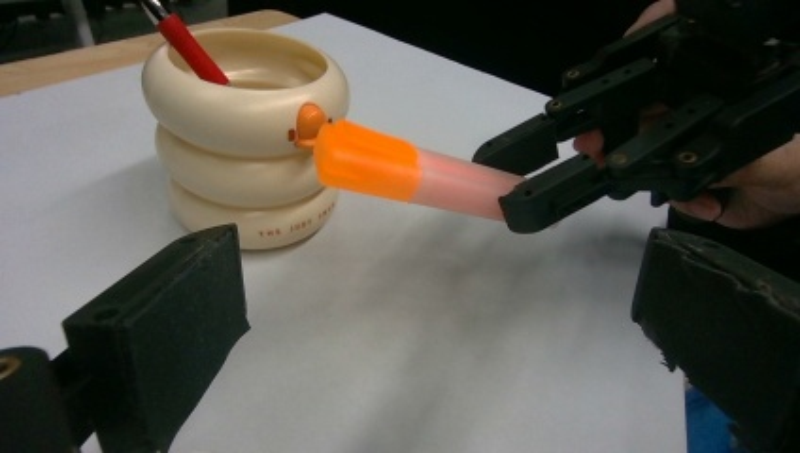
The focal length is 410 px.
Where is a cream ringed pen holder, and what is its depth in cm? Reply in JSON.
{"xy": [231, 148], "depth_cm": 19.1}
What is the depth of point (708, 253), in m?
0.072
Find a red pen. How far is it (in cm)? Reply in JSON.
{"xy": [168, 23], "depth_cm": 19.5}
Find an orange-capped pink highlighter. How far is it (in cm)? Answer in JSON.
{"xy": [368, 163], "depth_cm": 14.6}
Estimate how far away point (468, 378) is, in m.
0.211
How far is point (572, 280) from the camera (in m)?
0.281
